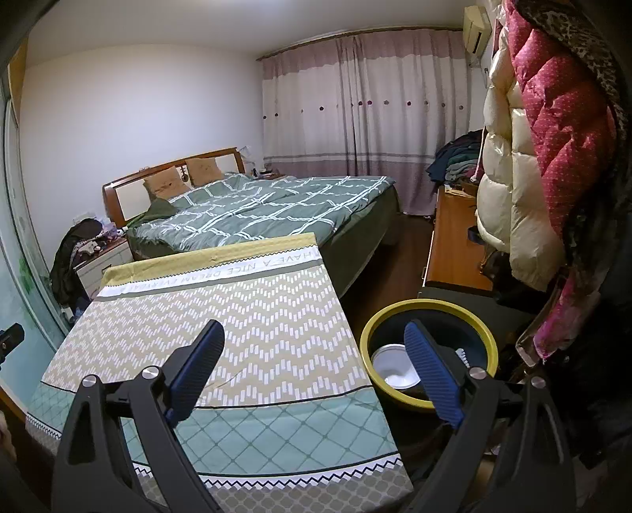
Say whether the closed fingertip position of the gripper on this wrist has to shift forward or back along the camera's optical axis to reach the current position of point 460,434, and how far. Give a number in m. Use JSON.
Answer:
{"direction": "back", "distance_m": 0.086}

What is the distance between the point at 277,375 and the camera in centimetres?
26.3

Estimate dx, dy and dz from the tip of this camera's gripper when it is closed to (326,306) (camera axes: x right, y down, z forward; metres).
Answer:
(0.019, 0.039, 0.241)

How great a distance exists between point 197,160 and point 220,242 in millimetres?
1942

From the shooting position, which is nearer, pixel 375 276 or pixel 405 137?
pixel 375 276

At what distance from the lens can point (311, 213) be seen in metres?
1.32

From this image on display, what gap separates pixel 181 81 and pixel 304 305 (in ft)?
10.51

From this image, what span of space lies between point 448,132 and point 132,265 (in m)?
3.16

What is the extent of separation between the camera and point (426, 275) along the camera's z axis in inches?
28.80

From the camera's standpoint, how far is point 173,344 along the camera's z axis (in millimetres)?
312

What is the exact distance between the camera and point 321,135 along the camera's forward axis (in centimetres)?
303.0

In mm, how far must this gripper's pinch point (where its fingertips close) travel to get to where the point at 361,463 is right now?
158

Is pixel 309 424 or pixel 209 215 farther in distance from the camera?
pixel 209 215

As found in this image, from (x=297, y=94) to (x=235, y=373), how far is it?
3.61m

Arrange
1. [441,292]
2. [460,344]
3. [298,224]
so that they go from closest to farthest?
[460,344] → [441,292] → [298,224]

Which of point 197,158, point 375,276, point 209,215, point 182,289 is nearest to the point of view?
point 182,289

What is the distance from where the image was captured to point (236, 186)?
2.53 metres

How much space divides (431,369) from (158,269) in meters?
0.62

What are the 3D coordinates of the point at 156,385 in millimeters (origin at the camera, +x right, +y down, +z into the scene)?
(-54, 44, 62)

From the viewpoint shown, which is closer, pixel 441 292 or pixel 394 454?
pixel 394 454

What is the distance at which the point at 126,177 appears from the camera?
1810mm

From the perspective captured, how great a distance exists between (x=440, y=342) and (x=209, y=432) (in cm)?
42.4

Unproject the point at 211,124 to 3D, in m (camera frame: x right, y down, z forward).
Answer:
(-1.327, -1.728, 2.606)

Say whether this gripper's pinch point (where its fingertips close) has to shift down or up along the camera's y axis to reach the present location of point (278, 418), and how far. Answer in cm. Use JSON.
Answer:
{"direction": "down", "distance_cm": 13.1}

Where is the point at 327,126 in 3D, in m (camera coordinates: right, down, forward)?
(0.188, -1.782, 2.934)

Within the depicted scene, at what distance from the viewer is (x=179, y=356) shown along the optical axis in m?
0.08

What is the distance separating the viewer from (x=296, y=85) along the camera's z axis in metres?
2.83
